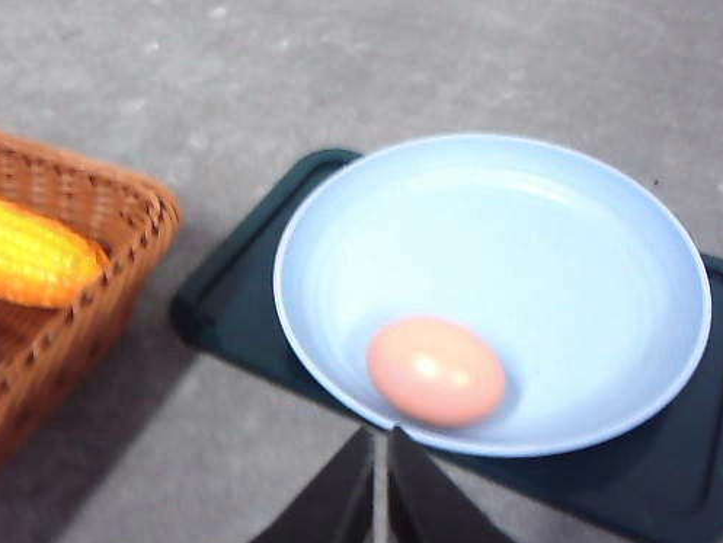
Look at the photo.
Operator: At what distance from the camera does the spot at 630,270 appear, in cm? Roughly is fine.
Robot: 32 centimeters
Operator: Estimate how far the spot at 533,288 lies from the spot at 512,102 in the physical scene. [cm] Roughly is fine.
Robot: 18 centimeters
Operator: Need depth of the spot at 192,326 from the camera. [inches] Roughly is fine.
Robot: 13 inches
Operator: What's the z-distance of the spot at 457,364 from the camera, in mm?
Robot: 255 millimeters
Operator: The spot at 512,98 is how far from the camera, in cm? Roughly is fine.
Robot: 46 centimeters
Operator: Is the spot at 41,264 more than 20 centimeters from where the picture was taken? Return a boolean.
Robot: true
